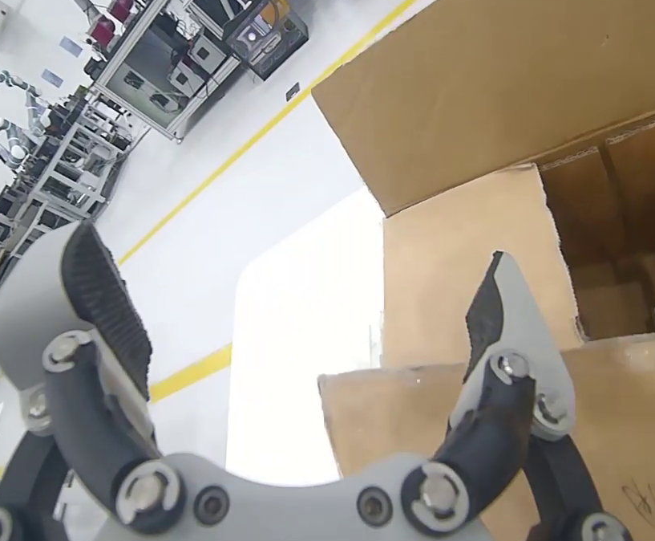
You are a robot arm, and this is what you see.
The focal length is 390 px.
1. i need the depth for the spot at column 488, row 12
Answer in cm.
Roughly 24.5 cm.
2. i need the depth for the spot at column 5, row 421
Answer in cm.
Roughly 361.7 cm.
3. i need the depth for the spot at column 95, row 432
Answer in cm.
Roughly 7.0 cm.
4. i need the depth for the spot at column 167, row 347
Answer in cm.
Roughly 207.5 cm.
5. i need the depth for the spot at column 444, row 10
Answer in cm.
Roughly 25.0 cm.
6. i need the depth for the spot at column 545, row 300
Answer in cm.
Roughly 21.7 cm.
